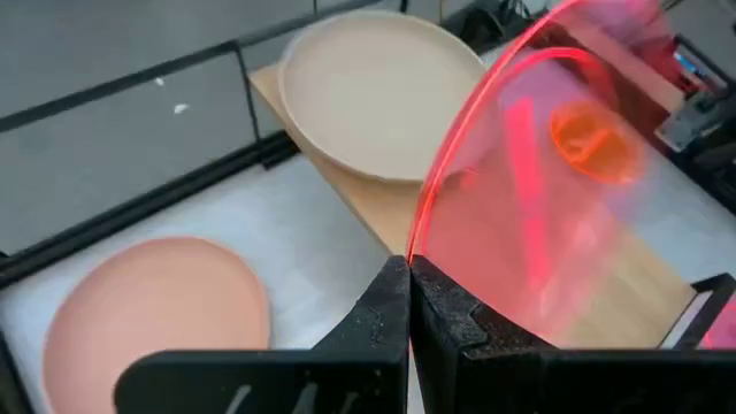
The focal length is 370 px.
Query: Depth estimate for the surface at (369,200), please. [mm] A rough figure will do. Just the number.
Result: 308
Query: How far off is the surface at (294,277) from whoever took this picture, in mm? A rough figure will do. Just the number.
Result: 420
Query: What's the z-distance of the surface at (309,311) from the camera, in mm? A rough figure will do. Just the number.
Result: 406
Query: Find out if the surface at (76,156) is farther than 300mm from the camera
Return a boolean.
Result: True
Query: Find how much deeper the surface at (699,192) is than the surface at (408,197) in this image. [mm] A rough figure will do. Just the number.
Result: 269
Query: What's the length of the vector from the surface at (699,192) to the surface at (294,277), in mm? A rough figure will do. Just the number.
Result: 639
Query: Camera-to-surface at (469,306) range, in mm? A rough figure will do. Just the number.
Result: 71
